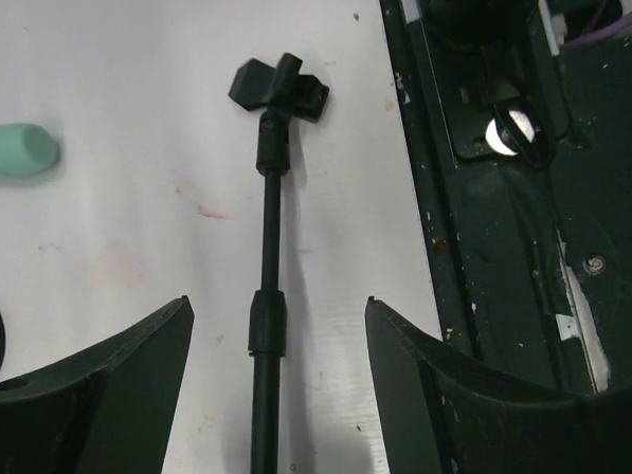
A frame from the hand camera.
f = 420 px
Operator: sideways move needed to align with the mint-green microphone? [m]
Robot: 0.223 metres left
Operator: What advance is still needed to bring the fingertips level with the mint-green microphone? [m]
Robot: about 0.203 metres
